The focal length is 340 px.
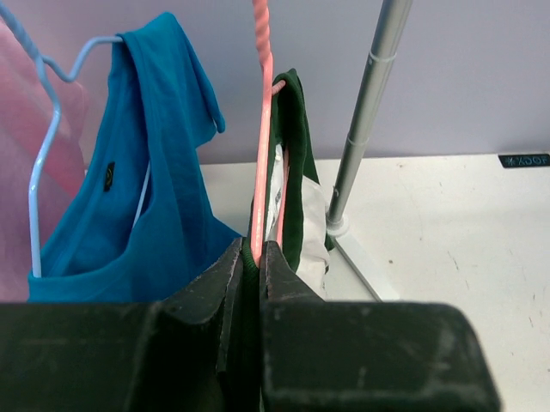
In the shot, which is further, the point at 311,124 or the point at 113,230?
the point at 311,124

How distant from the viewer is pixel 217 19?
0.43 metres

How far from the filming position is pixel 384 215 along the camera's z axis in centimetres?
61.6

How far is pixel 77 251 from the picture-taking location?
0.21 meters

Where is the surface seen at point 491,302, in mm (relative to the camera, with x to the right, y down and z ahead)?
(361, 151, 541)

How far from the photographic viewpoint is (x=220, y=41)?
45.4 cm

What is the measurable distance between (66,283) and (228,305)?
154 millimetres

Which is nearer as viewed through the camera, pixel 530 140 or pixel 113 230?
pixel 113 230

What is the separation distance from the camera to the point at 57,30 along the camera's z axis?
416 mm

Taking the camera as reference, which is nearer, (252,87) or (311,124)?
(252,87)

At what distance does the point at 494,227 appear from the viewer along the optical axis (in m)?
0.61

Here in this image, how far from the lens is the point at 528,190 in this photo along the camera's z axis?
64.5cm

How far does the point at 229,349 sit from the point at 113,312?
48 millimetres

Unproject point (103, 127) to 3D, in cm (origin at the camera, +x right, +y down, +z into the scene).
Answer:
(-11.5, -5.7, 23.3)

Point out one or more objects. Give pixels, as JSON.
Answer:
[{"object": "thin pink wire hanger", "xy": [262, 129]}]

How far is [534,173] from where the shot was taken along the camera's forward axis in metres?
0.66

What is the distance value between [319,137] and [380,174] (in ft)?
0.47

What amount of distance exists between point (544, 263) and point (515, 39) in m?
0.37
